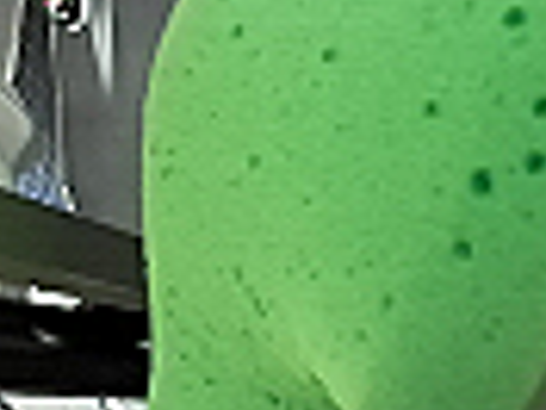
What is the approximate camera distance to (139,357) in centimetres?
25.2

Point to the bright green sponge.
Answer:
(412,164)

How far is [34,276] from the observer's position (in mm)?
199

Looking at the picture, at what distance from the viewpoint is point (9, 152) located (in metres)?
0.793

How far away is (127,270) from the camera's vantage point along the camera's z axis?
228 mm

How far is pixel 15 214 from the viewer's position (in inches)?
7.49

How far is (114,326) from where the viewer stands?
252mm

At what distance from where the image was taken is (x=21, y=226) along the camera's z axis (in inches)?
7.59

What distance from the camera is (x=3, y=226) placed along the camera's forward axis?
0.187 m
